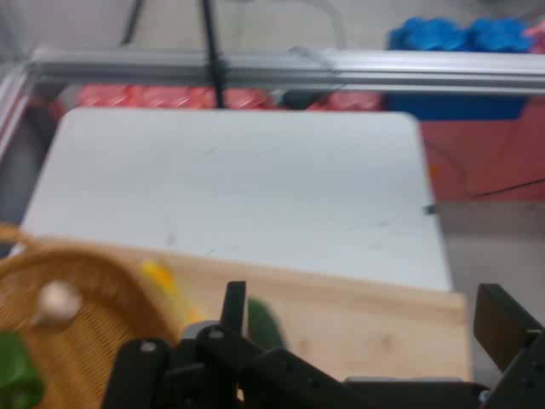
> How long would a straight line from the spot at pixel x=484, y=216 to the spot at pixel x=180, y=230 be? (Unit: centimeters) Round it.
about 131 cm
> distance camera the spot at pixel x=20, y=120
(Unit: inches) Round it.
about 35 in
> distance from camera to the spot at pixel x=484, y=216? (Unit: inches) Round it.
about 68 in
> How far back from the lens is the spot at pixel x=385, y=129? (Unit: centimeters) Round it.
about 83 cm
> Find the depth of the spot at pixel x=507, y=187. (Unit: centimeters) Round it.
about 156 cm
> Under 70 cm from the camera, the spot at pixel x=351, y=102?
no
